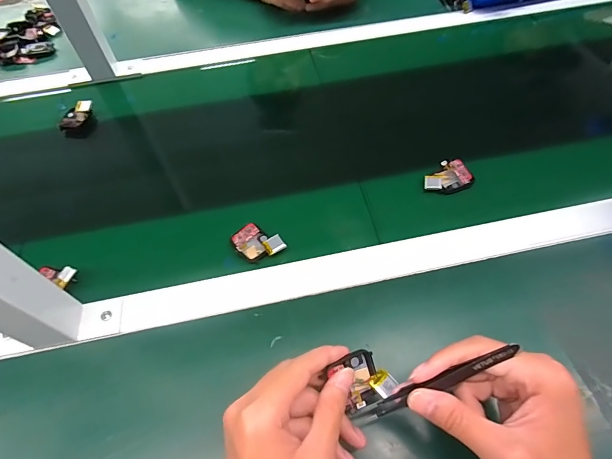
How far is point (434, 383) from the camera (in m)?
0.254
